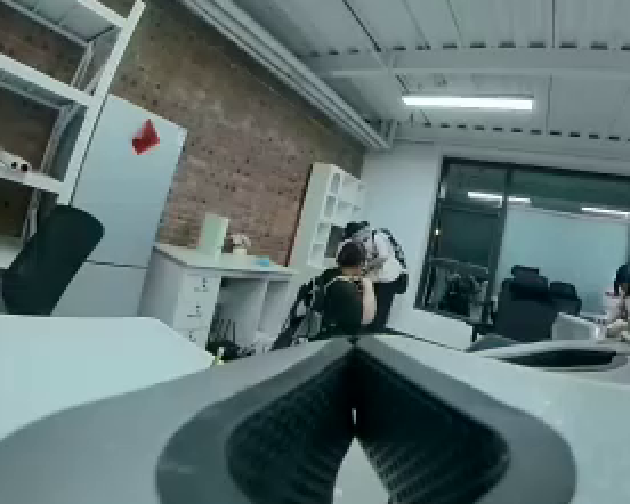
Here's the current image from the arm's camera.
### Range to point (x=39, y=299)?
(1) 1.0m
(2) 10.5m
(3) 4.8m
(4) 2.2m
(1) 1.0m

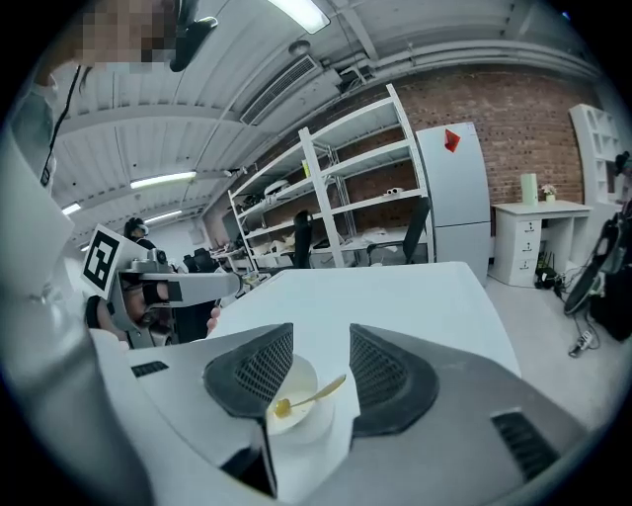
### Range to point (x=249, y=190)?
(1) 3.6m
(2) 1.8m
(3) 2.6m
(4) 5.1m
(3) 2.6m

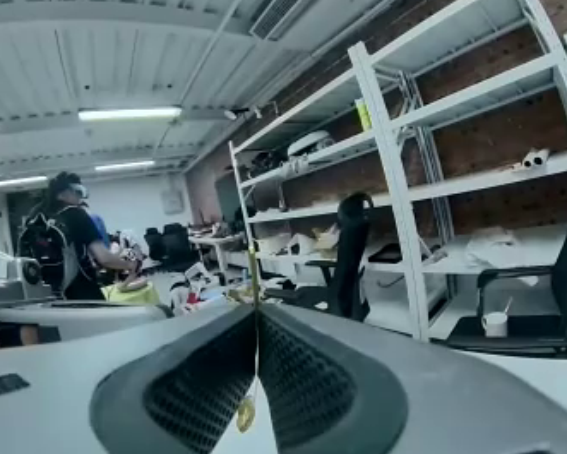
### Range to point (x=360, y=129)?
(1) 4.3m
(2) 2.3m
(2) 2.3m

